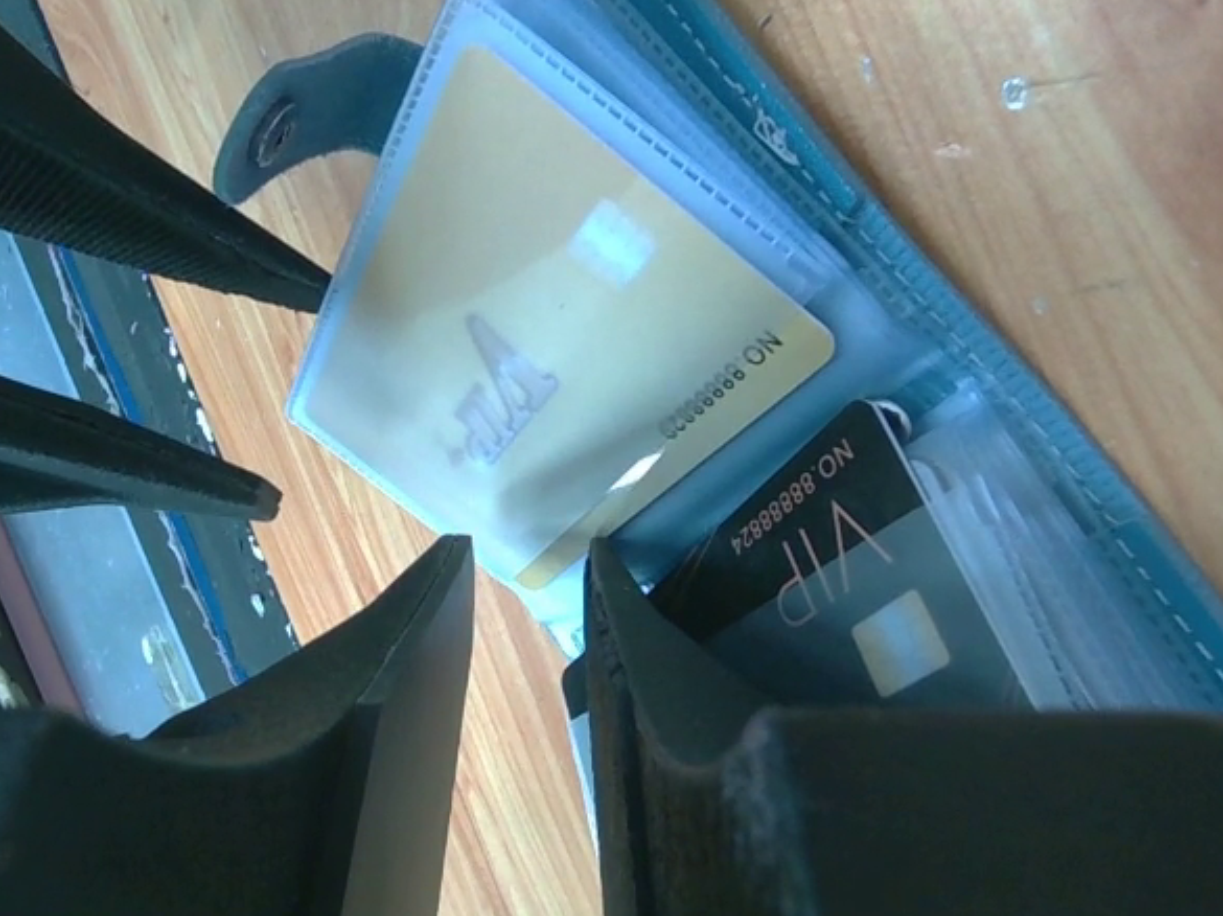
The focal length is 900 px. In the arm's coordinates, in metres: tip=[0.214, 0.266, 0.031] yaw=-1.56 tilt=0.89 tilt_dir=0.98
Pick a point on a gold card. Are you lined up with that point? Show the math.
Gold card: pixel (557, 344)
Spot straight below the gripper: (535, 550)
Gap right in the image: about 0.013 m
Gap up in the image: about 0.041 m
Image right, in the arm's axes = (cos(yaw), sin(yaw)) = (cos(-1.56), sin(-1.56)) = (0.011, -1.000)
Image up, in the arm's axes = (-sin(yaw), cos(yaw)) = (1.000, 0.011)
Move = gap right * image right + gap up * image up = 0.013 * (0.011, -1.000) + 0.041 * (1.000, 0.011) = (0.041, -0.013) m
Target = tip + move = (0.214, 0.266) + (0.041, -0.013) = (0.255, 0.253) m
Distance to move = sqrt(0.041^2 + (-0.013)^2) = 0.043 m
Lined up (within 0.02 m)? 0.043 >= 0.02, so no
